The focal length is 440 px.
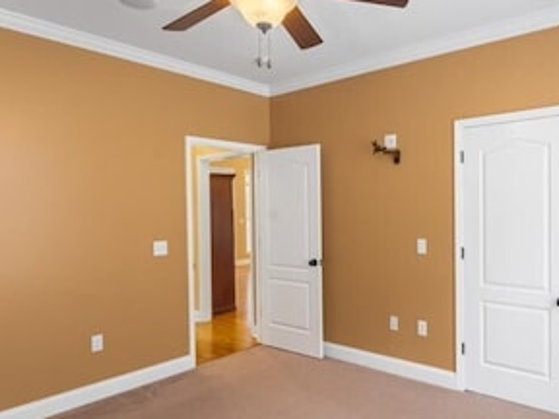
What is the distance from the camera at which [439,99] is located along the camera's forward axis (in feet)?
10.7

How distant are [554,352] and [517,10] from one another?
2283mm

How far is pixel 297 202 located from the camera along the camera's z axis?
169 inches

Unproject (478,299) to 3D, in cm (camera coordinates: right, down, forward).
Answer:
(151, 67, 307)

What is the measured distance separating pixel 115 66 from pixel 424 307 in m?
3.07

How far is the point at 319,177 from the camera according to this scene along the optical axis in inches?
162

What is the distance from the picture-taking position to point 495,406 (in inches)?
112

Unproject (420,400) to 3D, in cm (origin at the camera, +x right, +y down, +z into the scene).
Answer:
(106, 140, 307)

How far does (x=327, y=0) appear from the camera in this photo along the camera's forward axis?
272 centimetres

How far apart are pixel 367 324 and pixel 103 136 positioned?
2624mm

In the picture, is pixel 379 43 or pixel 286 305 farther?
pixel 286 305

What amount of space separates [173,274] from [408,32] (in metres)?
2.75

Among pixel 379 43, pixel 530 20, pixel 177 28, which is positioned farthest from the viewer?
pixel 379 43

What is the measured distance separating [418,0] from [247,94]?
2.21m

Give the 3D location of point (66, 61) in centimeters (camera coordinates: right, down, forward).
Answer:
(-144, -106, 346)

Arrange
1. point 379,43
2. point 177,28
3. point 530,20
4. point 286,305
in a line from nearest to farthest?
point 177,28, point 530,20, point 379,43, point 286,305

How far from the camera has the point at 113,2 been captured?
293 cm

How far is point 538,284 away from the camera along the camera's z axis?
8.99 feet

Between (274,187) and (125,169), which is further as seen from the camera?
(274,187)

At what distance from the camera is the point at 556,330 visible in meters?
2.66

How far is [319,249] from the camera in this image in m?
4.10

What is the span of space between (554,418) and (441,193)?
68.0 inches

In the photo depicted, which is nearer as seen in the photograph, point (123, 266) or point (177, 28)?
point (177, 28)
